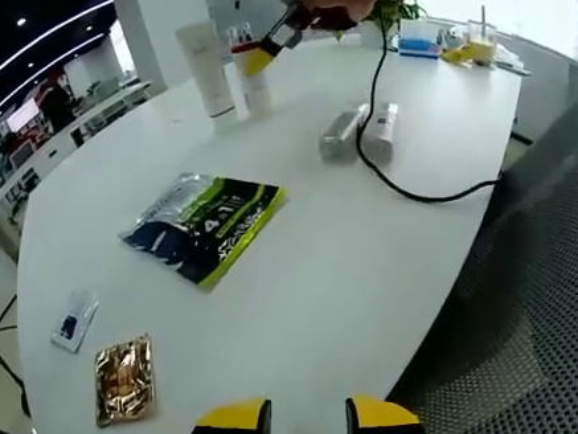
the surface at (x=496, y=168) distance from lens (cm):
25
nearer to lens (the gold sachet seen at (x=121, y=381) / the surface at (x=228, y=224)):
gold sachet seen at (x=121, y=381)
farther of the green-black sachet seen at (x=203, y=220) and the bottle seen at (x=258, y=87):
bottle
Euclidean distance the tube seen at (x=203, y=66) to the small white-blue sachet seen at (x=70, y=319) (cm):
36
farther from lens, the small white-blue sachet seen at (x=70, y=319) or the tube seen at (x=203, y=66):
tube
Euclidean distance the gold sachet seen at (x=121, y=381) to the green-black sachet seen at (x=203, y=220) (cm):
16
